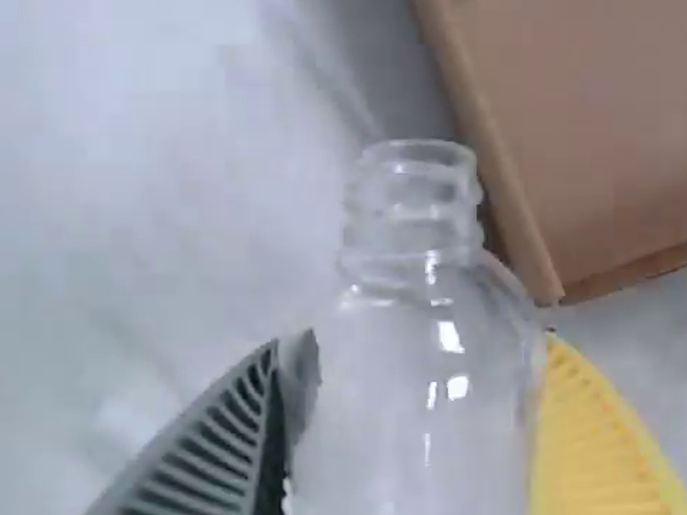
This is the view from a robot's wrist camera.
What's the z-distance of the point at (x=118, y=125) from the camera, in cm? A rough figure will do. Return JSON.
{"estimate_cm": 22}
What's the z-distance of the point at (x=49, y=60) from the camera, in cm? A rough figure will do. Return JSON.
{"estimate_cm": 22}
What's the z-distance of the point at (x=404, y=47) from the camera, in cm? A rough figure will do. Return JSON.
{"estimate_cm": 21}
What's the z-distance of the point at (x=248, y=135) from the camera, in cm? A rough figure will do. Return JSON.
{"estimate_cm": 21}
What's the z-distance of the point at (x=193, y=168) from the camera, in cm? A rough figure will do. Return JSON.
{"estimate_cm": 22}
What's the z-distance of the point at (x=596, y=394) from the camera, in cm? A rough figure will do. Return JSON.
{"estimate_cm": 10}
